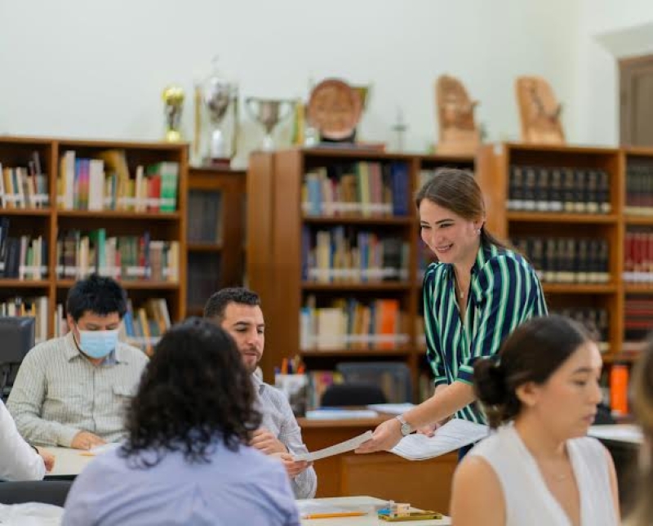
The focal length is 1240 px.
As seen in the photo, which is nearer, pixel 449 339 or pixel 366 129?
pixel 449 339

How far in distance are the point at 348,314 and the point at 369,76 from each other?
1.97m

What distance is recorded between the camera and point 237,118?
8883mm

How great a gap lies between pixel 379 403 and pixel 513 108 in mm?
3902

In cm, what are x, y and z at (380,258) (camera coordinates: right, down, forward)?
(37, -3, 855)

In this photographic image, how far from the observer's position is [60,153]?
7758mm

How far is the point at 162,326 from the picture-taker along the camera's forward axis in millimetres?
7840

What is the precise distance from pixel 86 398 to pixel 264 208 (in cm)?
361

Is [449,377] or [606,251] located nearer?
[449,377]

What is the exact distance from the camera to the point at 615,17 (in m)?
9.55

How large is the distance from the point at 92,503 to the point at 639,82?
312 inches

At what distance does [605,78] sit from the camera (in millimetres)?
9781

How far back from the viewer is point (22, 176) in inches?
299

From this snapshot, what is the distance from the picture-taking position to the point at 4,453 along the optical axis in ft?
11.6

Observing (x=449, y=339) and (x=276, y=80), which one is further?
(x=276, y=80)

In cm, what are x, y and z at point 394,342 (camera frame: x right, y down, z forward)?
(47, 55, 855)

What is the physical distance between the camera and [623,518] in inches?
161

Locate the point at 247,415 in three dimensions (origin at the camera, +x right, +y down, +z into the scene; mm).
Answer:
(-149, 287, 2338)

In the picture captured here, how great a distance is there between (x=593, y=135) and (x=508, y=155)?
180 centimetres

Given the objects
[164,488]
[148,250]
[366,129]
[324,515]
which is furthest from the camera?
[366,129]

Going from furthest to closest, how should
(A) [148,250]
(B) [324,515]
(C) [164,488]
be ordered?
(A) [148,250]
(B) [324,515]
(C) [164,488]

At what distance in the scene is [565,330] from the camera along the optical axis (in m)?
2.63

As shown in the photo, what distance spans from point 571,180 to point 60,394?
4.45 meters
